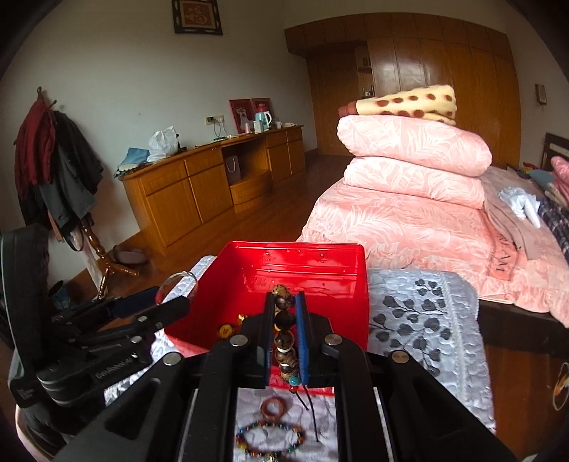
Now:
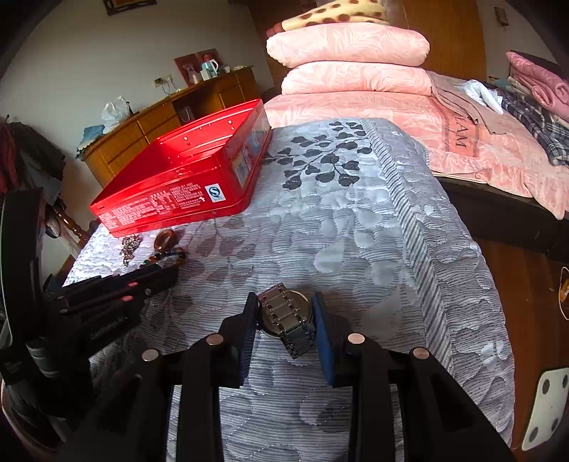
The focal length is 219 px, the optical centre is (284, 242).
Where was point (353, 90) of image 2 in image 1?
[413, 195]
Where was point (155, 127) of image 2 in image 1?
[201, 170]
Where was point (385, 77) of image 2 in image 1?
[446, 188]
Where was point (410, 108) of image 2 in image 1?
[465, 231]
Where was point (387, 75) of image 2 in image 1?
[448, 186]
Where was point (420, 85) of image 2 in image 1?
[475, 199]
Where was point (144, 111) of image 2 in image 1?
[193, 151]
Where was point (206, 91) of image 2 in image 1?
[256, 143]
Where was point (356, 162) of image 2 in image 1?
[439, 351]
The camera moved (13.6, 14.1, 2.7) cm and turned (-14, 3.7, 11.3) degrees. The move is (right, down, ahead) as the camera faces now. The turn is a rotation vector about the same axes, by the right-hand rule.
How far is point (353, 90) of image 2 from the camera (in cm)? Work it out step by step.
In image 1: (413, 195)
Lens distortion: too large to triangulate
Depth by eye ≈ 68.7 cm
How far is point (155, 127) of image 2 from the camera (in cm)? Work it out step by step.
In image 1: (201, 170)
Lens distortion: too large to triangulate
Depth by eye ≈ 135.4 cm
